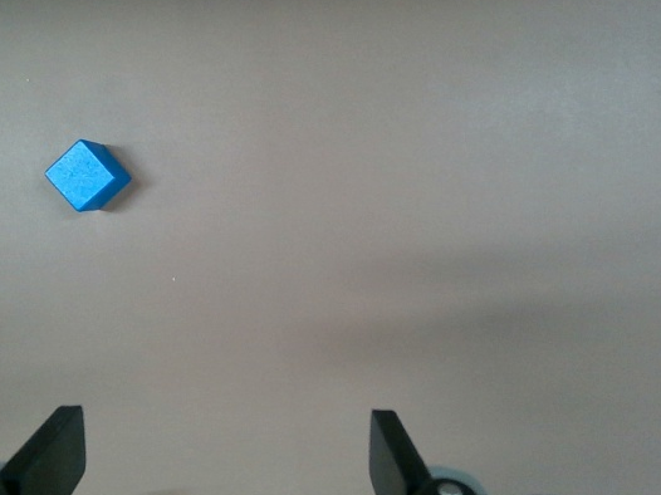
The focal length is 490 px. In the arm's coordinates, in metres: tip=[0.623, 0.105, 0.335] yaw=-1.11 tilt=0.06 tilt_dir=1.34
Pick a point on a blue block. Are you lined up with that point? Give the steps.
Blue block: at (87, 174)
Spot straight below the gripper: (266, 277)
Gap right in the image ≈ -0.161 m
Gap up in the image ≈ 0.103 m
Image right, in the arm's axes = (cos(yaw), sin(yaw)) = (cos(-1.11), sin(-1.11)) = (0.445, -0.896)
Image up, in the arm's axes = (-sin(yaw), cos(yaw)) = (0.896, 0.445)
Move = gap right × image right + gap up × image up = -0.161 × (0.445, -0.896) + 0.103 × (0.896, 0.445) = (0.021, 0.190) m
Goal = tip + move = (0.623, 0.105) + (0.021, 0.190) = (0.644, 0.295) m
Distance to move = √(0.021² + 0.190²) = 0.191 m
Lined up (within 0.02 m)? 0.191 ≥ 0.02, so no
